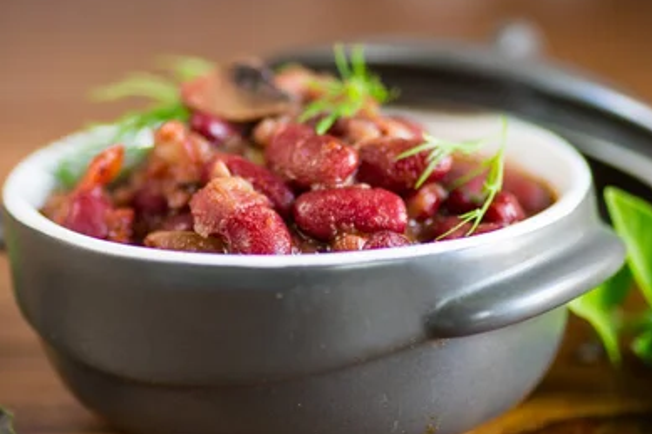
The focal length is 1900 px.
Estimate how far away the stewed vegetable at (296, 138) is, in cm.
35.0
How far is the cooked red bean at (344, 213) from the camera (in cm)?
33.4
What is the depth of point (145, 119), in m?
0.39
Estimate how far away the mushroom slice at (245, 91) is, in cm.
37.1
